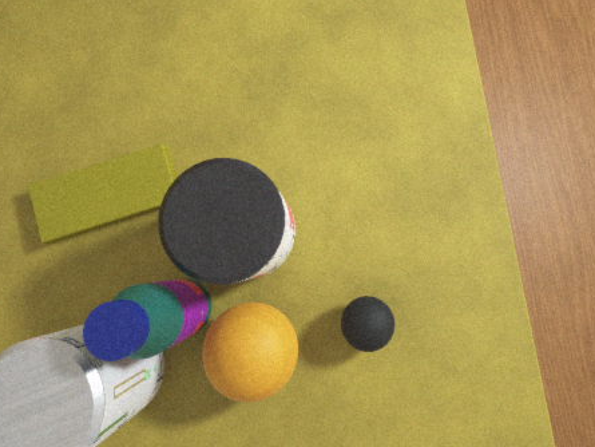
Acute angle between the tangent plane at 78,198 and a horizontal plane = 0 degrees
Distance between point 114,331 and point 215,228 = 0.074m
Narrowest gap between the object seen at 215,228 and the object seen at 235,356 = 0.016m
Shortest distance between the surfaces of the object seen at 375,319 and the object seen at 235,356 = 0.033m
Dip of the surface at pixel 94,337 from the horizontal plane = 0 degrees
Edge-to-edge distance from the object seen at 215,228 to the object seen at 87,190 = 0.021m
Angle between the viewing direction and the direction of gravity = 5 degrees
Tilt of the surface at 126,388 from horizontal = 90 degrees
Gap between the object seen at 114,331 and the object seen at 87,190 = 0.058m
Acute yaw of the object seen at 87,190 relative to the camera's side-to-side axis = 18 degrees
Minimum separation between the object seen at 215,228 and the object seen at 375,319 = 0.058m
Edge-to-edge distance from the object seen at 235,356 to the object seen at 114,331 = 0.009m
